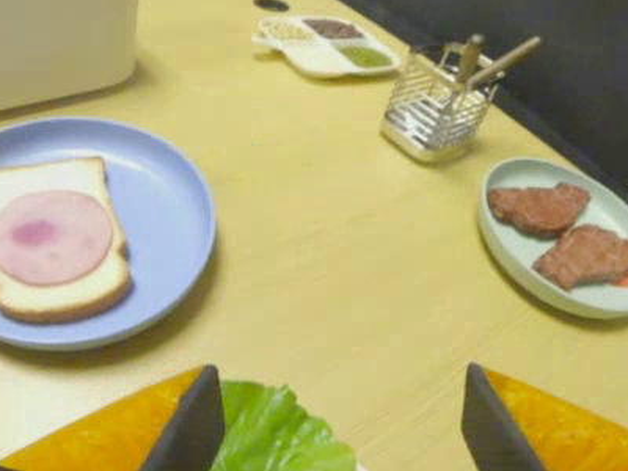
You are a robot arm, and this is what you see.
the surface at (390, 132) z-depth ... 49.6 cm
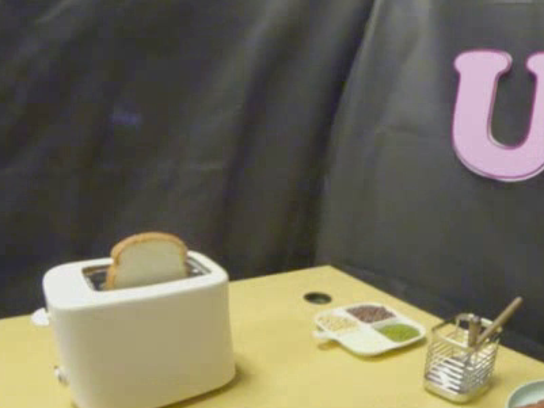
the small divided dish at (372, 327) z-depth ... 71.1 cm
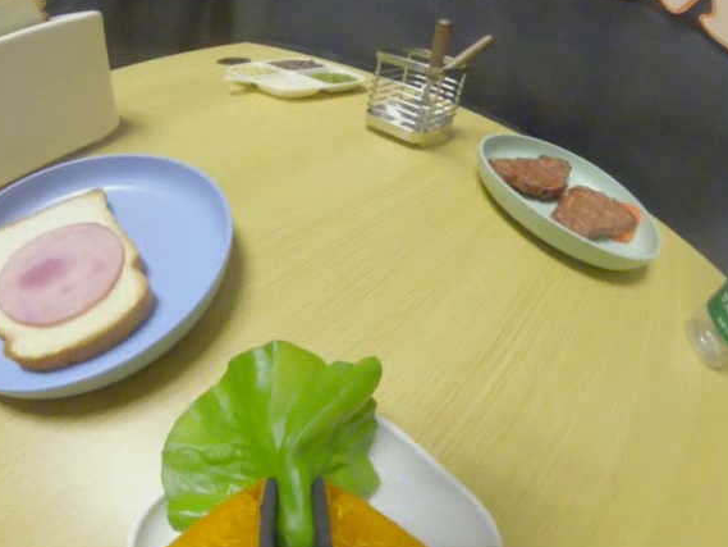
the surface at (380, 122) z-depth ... 41.4 cm
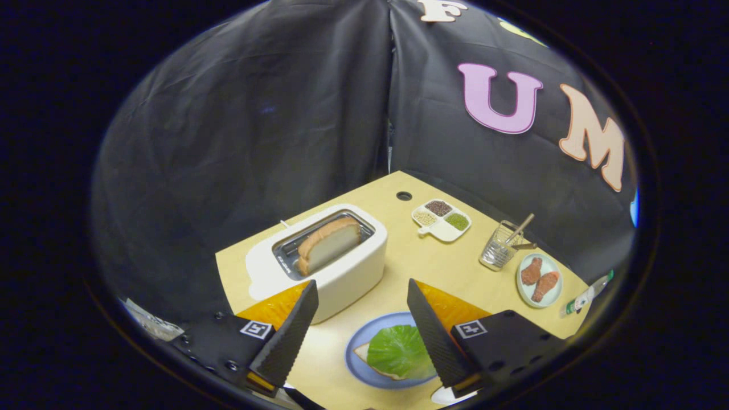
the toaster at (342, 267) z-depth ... 22.0 cm
